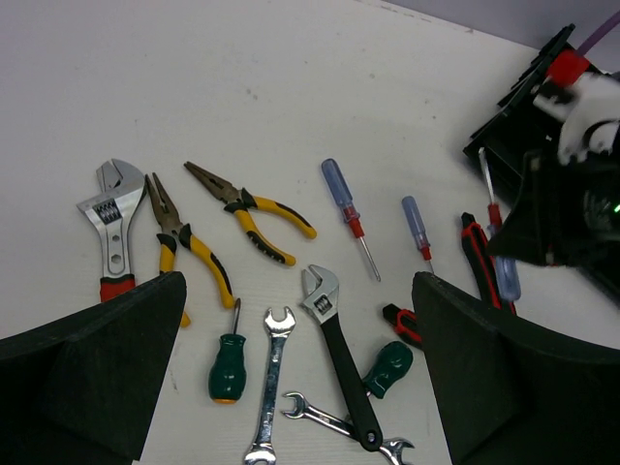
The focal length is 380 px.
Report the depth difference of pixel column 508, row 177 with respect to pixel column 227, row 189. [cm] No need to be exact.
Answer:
9 centimeters.
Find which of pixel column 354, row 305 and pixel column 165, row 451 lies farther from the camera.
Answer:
Pixel column 354, row 305.
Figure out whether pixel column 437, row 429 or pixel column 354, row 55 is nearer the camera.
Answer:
Pixel column 437, row 429.
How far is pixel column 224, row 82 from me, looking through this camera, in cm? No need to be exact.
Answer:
46 centimeters.
